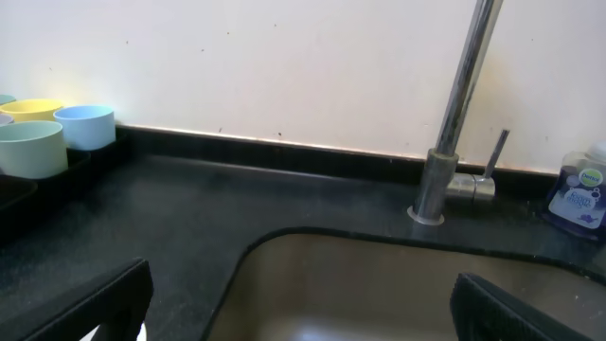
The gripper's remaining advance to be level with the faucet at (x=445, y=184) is 26.3 centimetres.
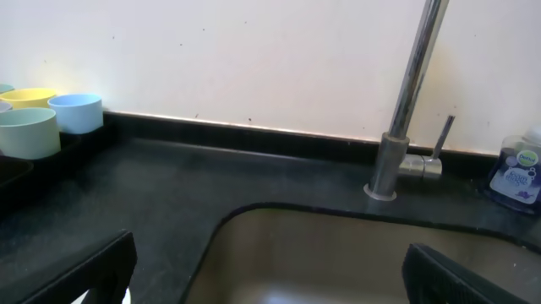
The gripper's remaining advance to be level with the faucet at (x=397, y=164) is 26.3 centimetres.
